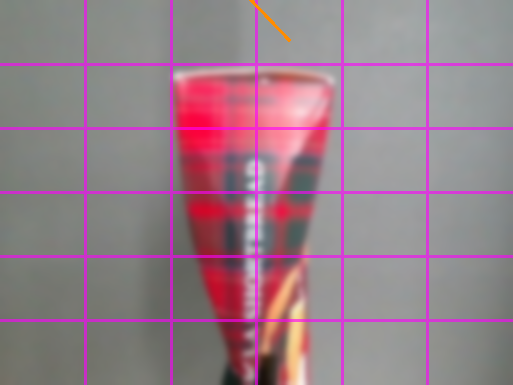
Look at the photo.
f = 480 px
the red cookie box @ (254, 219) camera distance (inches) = 4.6
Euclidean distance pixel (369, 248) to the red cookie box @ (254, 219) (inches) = 12.4
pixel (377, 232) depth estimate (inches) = 16.2
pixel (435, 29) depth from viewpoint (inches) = 16.0
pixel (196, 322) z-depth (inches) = 16.4
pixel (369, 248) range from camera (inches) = 16.2
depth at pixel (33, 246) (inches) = 16.3
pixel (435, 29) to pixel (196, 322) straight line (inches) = 12.9
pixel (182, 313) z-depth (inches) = 16.4
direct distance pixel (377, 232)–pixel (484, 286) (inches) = 4.4
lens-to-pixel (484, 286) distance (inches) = 16.2
